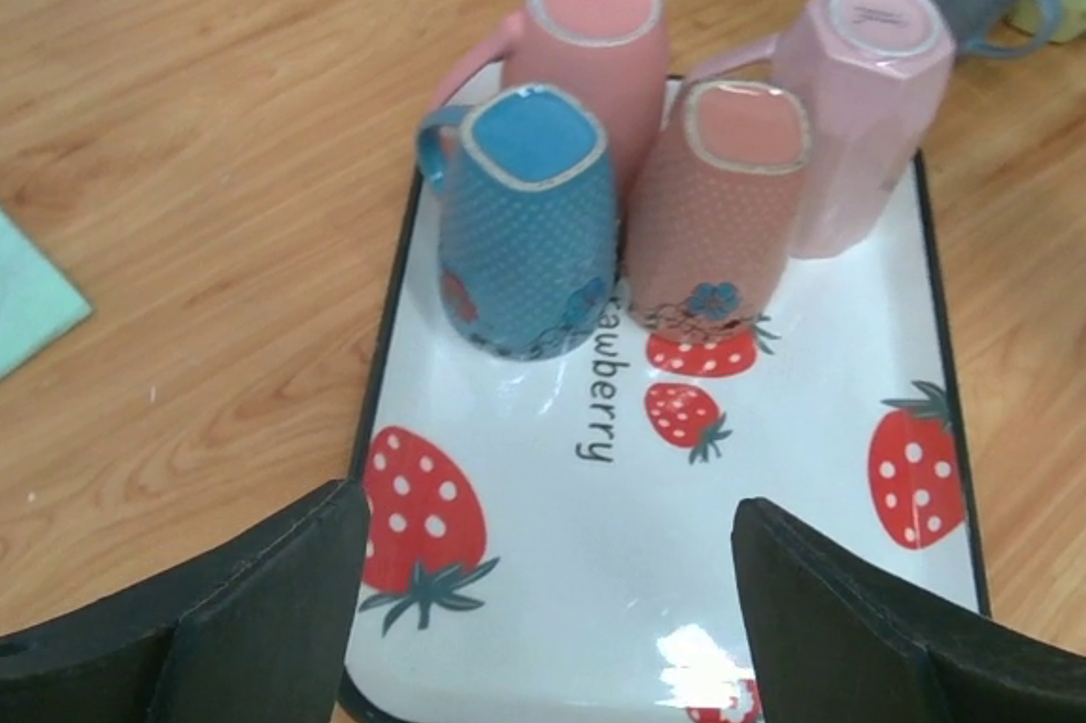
1. In the real world, how long is the blue dotted cup in cm? Just the number.
11.8
